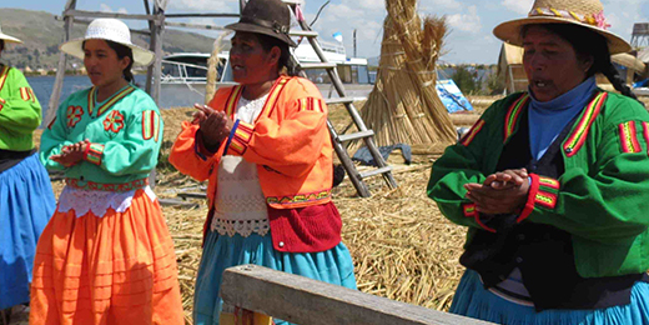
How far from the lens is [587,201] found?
1548 mm

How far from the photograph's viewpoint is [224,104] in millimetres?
2514

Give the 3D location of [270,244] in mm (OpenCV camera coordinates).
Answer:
(-204, 304, 2377)

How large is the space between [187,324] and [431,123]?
239 inches

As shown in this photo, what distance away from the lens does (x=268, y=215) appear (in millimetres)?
2366

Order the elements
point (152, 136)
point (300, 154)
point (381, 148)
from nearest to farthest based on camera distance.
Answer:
point (300, 154) → point (152, 136) → point (381, 148)

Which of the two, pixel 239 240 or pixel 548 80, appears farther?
pixel 239 240

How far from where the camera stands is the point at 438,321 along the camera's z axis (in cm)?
132

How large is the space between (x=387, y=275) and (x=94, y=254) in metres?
1.84

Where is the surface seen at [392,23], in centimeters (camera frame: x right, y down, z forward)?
(91, -188, 868)

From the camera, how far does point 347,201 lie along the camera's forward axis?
19.2 ft

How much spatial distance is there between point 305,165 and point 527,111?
790 millimetres

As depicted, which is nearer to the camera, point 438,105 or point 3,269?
point 3,269

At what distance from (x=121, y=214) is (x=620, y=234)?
212 centimetres

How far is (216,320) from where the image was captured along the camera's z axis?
231cm

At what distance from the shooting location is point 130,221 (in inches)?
115

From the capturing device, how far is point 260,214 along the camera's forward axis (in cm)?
239

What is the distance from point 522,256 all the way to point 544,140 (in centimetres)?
33

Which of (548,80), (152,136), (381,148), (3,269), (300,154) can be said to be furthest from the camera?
(381,148)

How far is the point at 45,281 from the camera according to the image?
2926 mm

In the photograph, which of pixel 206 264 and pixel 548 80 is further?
pixel 206 264

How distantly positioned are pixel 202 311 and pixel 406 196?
3.87 m

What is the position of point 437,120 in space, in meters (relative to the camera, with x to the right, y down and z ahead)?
(1.57, -0.58, 9.01)
